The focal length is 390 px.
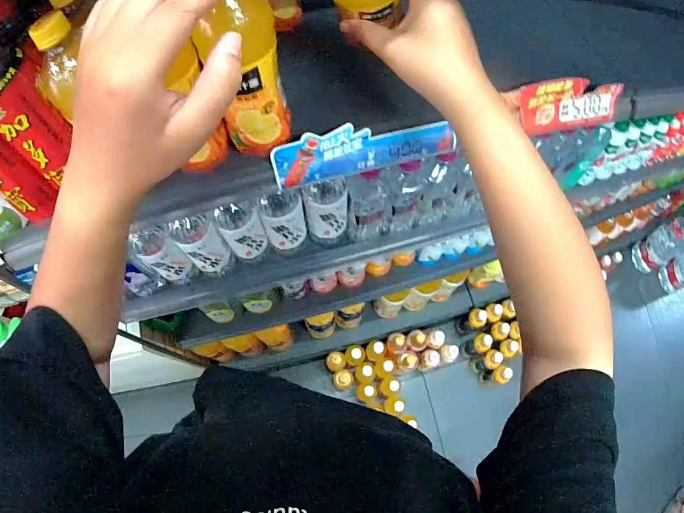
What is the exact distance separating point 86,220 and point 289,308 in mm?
810

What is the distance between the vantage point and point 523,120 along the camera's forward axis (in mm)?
411

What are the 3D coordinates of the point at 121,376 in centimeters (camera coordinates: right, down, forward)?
(-61.5, 35.1, 94.5)

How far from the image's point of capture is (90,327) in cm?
24.0

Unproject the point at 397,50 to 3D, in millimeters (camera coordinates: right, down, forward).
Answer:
(45, -149, 256)

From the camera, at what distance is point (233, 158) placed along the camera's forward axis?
0.37 metres

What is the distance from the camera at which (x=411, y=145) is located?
15.66 inches

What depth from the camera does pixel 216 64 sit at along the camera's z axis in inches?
6.42

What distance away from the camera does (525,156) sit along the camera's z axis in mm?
255

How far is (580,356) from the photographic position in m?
0.25

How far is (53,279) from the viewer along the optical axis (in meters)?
0.21

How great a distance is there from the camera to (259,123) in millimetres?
329

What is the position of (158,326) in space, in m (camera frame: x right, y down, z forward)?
(-0.430, 0.169, 0.842)
